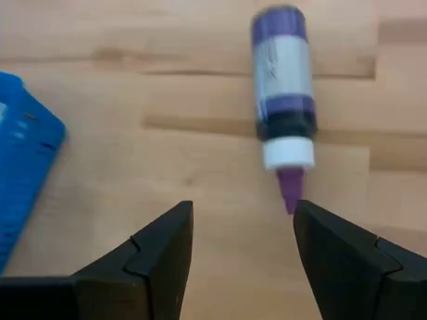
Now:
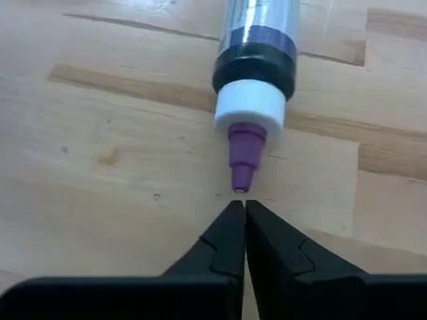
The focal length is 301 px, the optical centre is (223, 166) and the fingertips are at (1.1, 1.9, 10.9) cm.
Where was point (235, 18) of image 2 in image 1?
[267, 87]
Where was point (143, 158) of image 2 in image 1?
[213, 178]
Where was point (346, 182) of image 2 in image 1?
[360, 180]
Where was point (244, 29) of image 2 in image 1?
[274, 99]
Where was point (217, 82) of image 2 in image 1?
[261, 136]
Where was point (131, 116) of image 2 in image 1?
[200, 148]
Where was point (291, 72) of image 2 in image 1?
[313, 123]
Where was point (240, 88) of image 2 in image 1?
[279, 144]
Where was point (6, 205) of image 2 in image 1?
[133, 216]
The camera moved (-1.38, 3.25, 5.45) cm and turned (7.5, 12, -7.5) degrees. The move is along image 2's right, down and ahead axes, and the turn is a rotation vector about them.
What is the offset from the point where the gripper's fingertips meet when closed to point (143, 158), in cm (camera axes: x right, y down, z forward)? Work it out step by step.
Match in image 1: (213, 178)
Lens distortion: small
With the camera's turn undone = (213, 178) rotated by (-7.5, -12, 7.5) degrees = (144, 213)
Parallax in y = 213 − 158 = 55 px
Pixels from centre = 213 − 166 = 47 px
Depth = (focal length × move down − pixels from centre × move ahead) / parallax = (301 × 3.25 − 47 × 5.45) / 55 = (978.25 − 256.15) / 55 = 722.1 / 55 = 13.1 cm
Right of the camera = (x − centre x) × depth / focal length = (143 − 223) × 13.1 / 301 = -3.5 cm
Down from the camera = (y − centre y) × depth / focal length = (158 − 166) × 13.1 / 301 = -0.3 cm
Offset = (right, down, depth) − fingertips = (-3.5, -0.3, 13.1) − (1.1, 1.9, 10.9) = (-4.6, -2.2, 2.2) cm
Between the fingers? no
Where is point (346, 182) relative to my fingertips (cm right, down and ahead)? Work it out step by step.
Match in image 1: (360, 180)
Lens distortion: small
With the camera's turn undone = (360, 180) rotated by (-7.5, -12, 7.5) degrees = (286, 231)
Parallax in x = 286 − 346 = -60 px
Pixels from centre = 286 − 223 = 63 px
Depth = (focal length × move right − pixels from centre × move ahead) / parallax = (301 × (-1.38) − 63 × 5.45) / (-60) = (-415.38 − 343.35) / (-60) = -758.73 / (-60) = 12.6 cm
Right of the camera = (x − centre x) × depth / focal length = (346 − 223) × 12.6 / 301 = 5.1 cm
Down from the camera = (y − centre y) × depth / focal length = (182 − 166) × 12.6 / 301 = 0.7 cm
Offset = (right, down, depth) − fingertips = (5.1, 0.7, 12.6) − (1.1, 1.9, 10.9) = (4.0, -1.2, 1.7) cm
Between the fingers? no
